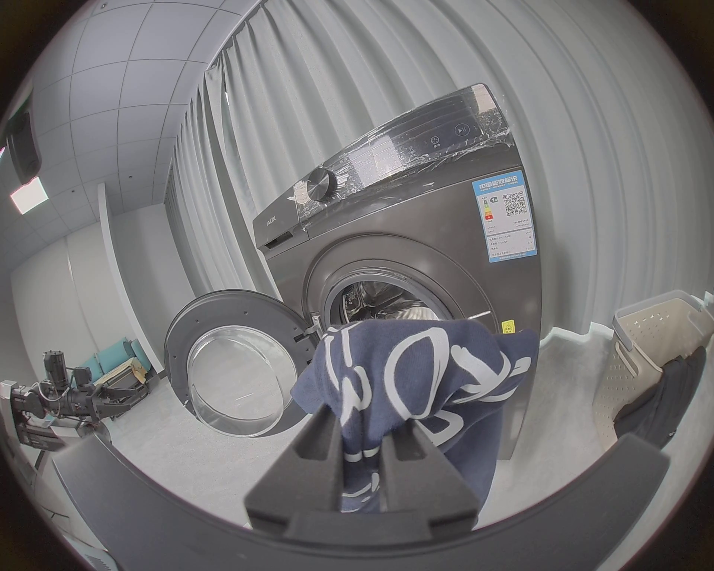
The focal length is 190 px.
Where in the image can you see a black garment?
(662, 400)

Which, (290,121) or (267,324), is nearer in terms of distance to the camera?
(267,324)

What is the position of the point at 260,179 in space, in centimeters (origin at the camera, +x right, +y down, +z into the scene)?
(-65.3, -70.5, 111.3)

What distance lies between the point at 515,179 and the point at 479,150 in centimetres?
5.6

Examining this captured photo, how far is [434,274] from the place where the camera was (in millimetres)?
294

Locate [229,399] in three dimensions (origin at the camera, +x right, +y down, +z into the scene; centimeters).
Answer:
(-35.5, 31.6, 42.3)

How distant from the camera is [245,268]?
1.322 metres

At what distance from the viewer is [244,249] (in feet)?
4.274

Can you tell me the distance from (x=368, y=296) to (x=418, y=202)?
0.544 m

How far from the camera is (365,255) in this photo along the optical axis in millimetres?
349

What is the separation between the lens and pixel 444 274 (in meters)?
0.283

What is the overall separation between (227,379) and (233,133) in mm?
1623

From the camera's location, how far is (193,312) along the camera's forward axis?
374mm

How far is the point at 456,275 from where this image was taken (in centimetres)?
27.3

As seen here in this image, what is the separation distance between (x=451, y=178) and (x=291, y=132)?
3.627 ft

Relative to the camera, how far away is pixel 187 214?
175.2cm

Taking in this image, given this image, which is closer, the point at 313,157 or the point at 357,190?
the point at 357,190

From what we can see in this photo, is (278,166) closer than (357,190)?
No
